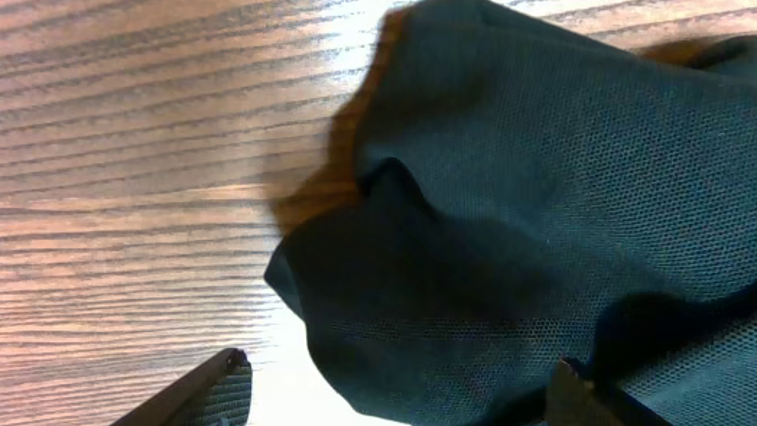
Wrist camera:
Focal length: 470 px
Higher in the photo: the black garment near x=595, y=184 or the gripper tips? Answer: the black garment near x=595, y=184
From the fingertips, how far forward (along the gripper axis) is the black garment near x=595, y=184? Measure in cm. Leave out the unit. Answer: 3.5
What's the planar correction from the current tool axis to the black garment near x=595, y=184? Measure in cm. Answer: 4.8 right and 2.7 up
